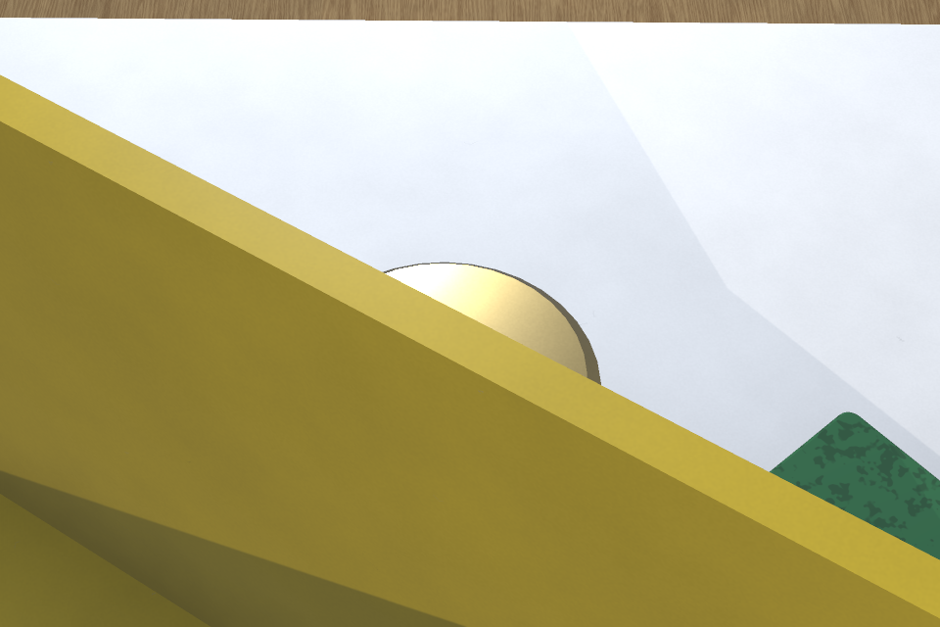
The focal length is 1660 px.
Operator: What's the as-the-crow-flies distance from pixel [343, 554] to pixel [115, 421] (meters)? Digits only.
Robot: 0.064
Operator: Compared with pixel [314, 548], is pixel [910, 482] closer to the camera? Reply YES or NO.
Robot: NO
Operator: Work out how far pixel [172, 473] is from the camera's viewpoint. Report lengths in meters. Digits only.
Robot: 0.376
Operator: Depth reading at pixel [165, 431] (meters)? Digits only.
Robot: 0.362
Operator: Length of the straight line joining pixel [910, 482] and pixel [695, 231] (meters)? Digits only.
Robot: 0.129
